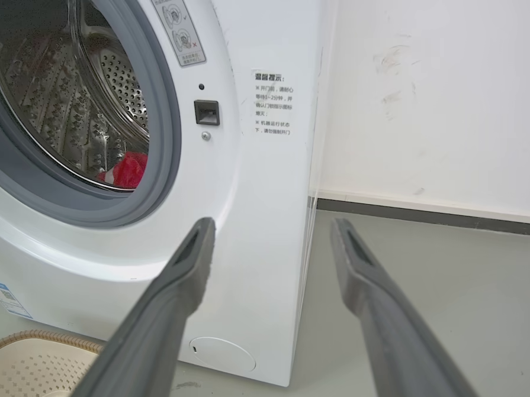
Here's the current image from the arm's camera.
Tell me if the warning sticker @ (273, 90) would slide into a 6 cm opening without touching the sides.
Yes

Based on this photo, what's the distance between the basket @ (31, 367) and the warning sticker @ (273, 90)?
57.8 cm

For this image, determine the depth of the warning sticker @ (273, 90).
22.5 cm

Need the warning sticker @ (273, 90)'s length.
4.8 cm

